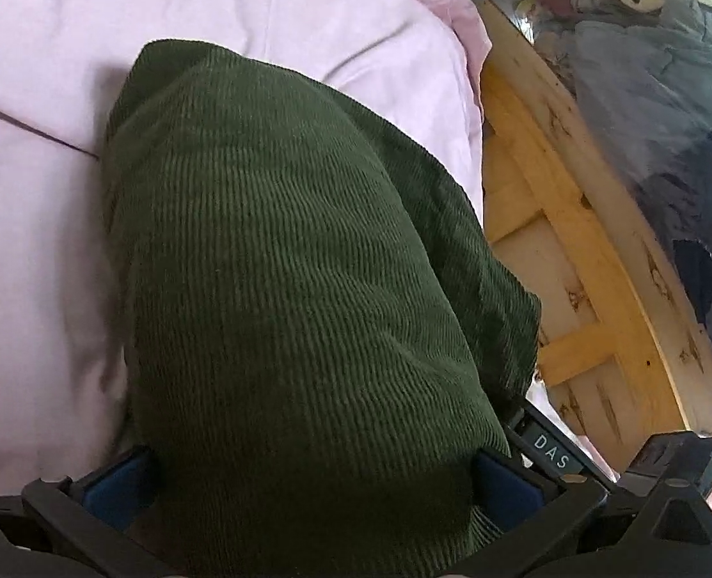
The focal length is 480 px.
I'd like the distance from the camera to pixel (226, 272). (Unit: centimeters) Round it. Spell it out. Thirteen centimetres.
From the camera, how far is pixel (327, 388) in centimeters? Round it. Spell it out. Twelve centimetres.
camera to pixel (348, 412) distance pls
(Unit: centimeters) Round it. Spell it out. Twelve centimetres.
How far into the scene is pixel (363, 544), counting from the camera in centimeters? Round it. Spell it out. Eleven centimetres.
